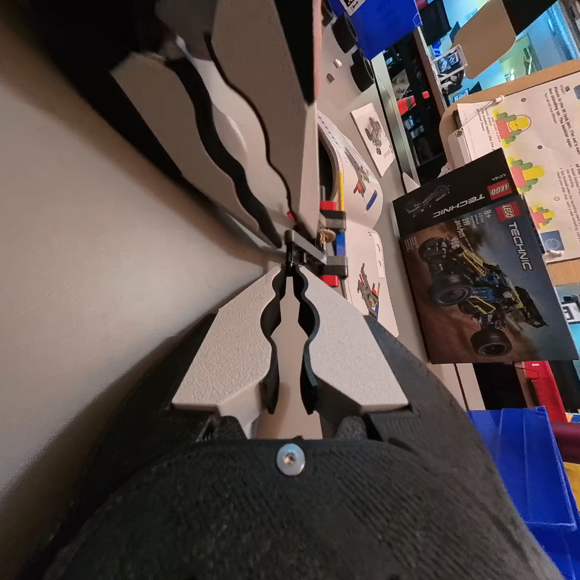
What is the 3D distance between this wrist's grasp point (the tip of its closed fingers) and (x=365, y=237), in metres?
0.155

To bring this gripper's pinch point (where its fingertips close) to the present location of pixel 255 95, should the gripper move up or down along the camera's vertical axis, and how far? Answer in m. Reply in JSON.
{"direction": "up", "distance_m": 0.059}

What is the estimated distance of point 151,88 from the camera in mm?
95

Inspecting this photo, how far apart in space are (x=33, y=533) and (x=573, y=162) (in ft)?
2.085

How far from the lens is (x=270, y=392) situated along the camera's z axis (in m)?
0.076

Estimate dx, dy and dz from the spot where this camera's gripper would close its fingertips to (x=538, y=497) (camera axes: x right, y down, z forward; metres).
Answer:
(0.211, 0.191, 0.054)

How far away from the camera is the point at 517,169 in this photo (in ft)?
1.261

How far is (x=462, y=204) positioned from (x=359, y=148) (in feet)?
0.524

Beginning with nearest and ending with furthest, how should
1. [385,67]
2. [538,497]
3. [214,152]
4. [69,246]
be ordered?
1. [69,246]
2. [214,152]
3. [538,497]
4. [385,67]

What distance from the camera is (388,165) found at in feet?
1.407

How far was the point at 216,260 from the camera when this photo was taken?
0.436 ft

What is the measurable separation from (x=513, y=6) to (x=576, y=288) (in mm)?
5203

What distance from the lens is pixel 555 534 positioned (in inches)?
7.04

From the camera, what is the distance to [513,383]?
4.390 ft

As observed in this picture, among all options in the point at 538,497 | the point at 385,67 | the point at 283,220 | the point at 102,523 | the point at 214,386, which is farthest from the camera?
the point at 385,67

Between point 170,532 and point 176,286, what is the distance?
9.0 centimetres

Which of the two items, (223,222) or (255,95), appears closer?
(255,95)

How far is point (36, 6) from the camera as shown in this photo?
0.083 metres

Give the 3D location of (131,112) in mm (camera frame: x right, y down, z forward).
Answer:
(-67, -74, 102)

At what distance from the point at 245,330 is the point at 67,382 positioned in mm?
60

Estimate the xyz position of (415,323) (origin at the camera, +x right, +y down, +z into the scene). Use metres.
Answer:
(0.177, 0.048, 0.344)

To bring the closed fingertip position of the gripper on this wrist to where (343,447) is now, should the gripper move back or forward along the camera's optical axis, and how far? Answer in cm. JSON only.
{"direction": "back", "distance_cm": 10.1}

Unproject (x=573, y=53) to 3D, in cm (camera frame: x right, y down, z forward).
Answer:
(472.3, -394.7, 405.8)

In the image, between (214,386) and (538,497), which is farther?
(538,497)

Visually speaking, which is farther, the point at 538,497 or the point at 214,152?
the point at 538,497

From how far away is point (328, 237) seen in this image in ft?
0.572

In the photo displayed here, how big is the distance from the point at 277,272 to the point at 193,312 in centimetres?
4.5
